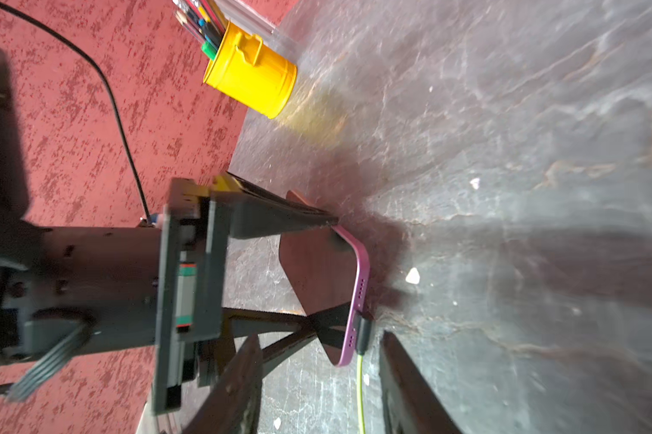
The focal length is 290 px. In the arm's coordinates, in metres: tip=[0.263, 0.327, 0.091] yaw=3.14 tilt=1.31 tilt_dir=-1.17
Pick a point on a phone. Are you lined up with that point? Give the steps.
Phone: at (336, 251)
Spot straight below the gripper: (459, 372)
Error right in the picture ≈ -0.045 m
Error up in the picture ≈ 0.063 m
Picture right, in the arm's axes = (cos(yaw), sin(yaw)) = (cos(3.14), sin(3.14)) = (-1.000, 0.002)
Picture up, in the arm's axes = (-sin(yaw), cos(yaw)) = (-0.002, -1.000)
Move = error right × picture right + error up × picture up = -0.045 × (-1.000, 0.002) + 0.063 × (-0.002, -1.000) = (0.045, -0.063) m
New position = tip + move = (0.263, 0.327) + (0.045, -0.063) = (0.308, 0.264) m
Distance to move = √(0.045² + (-0.063)²) = 0.077 m
Lined up (within 0.02 m)? 0.077 ≥ 0.02, so no
